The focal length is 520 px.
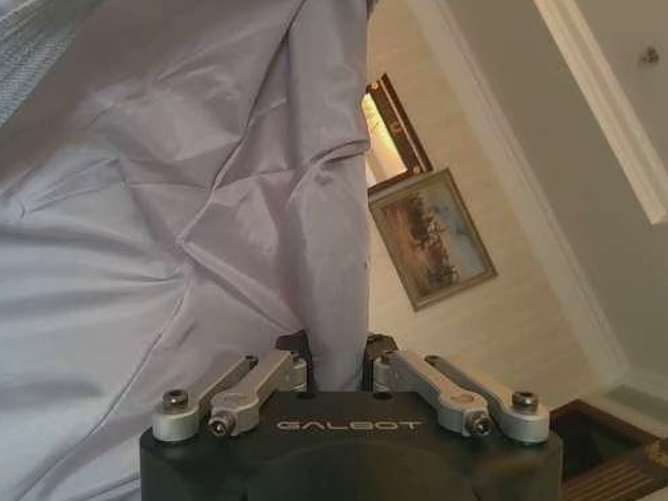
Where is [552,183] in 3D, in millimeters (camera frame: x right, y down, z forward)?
(1440, -447, 3494)

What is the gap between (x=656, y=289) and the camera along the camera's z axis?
9.755 ft

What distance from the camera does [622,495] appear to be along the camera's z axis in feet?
8.06

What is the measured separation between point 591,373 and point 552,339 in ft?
1.13

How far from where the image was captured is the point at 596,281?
355.5cm

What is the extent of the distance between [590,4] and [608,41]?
20.6 cm

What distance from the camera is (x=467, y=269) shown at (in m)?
3.66

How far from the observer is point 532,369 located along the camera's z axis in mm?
3657

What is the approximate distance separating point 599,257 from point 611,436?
106.4 centimetres

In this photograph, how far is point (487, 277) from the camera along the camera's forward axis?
367.1 cm

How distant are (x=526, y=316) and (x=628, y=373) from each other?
2.462ft

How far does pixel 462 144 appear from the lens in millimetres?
3715

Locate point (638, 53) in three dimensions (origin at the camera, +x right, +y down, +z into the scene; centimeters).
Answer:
(139.9, -90.8, 241.8)

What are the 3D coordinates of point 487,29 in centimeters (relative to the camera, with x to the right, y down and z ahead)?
(99.6, -143.8, 336.9)

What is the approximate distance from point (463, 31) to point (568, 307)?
2.07 m

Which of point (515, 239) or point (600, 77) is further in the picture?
point (515, 239)

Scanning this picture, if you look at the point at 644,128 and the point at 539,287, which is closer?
the point at 644,128

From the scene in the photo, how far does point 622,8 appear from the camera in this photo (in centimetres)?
237.3

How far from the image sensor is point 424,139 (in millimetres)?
3708

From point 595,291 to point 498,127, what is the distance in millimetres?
1301
